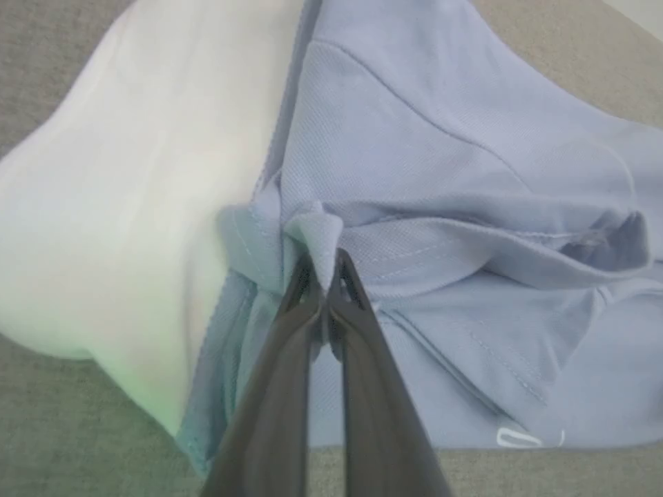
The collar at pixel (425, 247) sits 0.120 m from the camera.
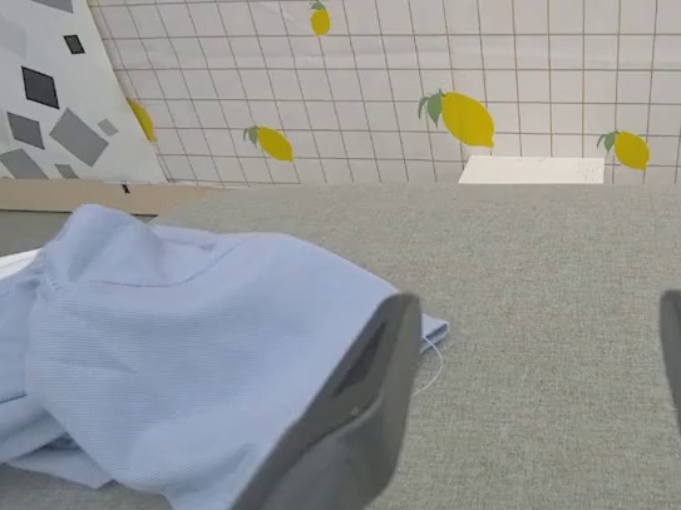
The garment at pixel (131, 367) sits 0.258 m from the camera.
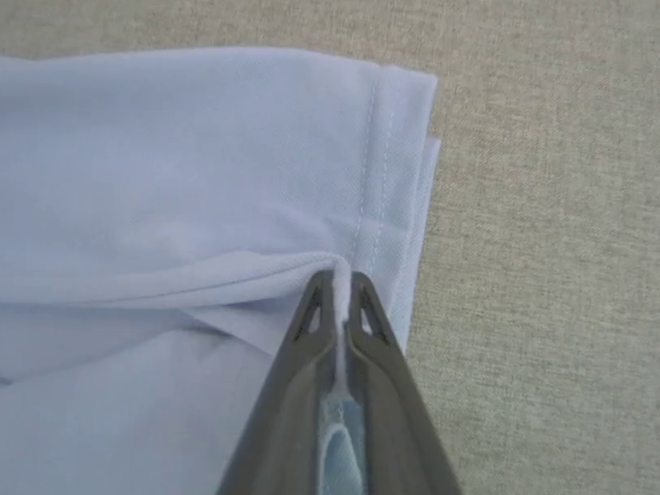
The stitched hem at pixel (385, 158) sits 0.129 m from the camera.
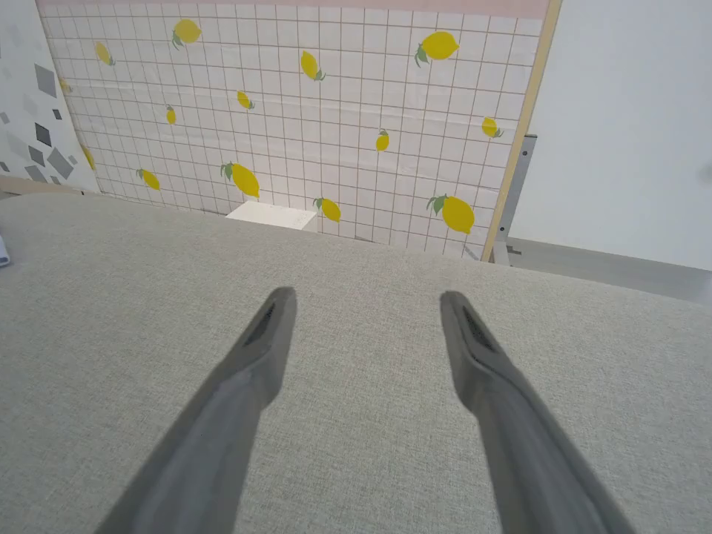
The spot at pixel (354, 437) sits 0.234 m from the camera.
